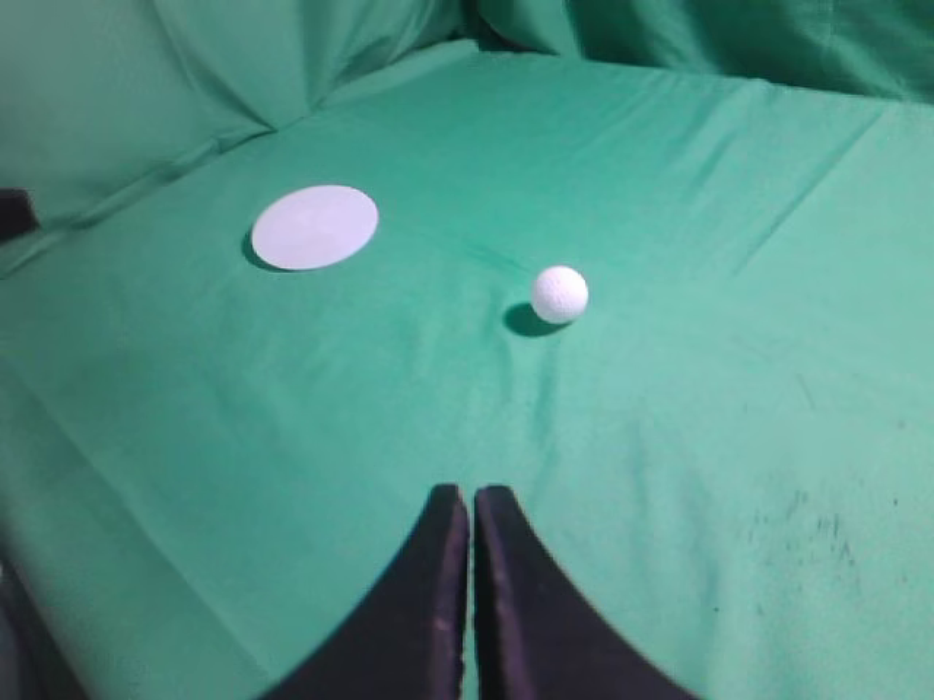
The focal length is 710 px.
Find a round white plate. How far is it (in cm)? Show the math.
Pixel: (315, 226)
Edges: (253, 242), (376, 212)
Span in pixels = sqrt((376 - 253)^2 + (242 - 212)^2) = 127 px
Physical span: about 12.0 cm
Depth = focal length * physical span / span in pixels = 710 * 12.0 / 127 = 67.1 cm
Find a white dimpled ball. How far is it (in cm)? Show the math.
Pixel: (559, 290)
Edges: (559, 266), (559, 323)
Span in pixels = 323 - 266 = 57 px
Physical span: about 4.0 cm
Depth = focal length * physical span / span in pixels = 710 * 4.0 / 57 = 49.8 cm
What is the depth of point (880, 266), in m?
0.497
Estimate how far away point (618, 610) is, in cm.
35.4
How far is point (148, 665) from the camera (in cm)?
38.7
